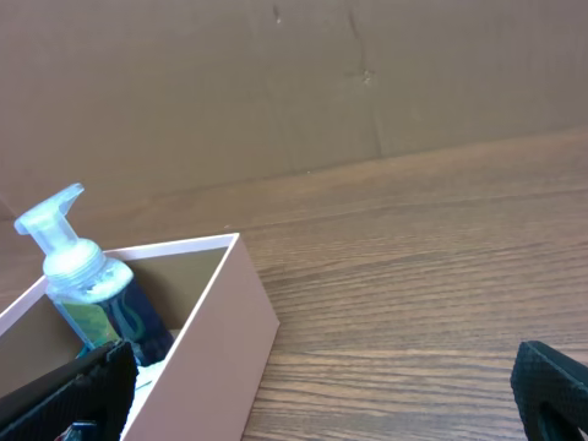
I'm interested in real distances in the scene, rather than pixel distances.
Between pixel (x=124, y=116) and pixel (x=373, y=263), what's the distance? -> 52.2cm
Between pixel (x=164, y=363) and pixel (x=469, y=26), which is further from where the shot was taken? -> pixel (x=469, y=26)
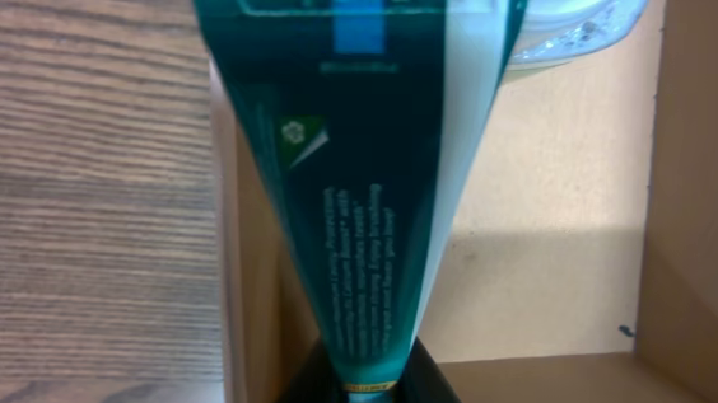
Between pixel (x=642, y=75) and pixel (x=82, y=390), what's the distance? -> 29.7cm
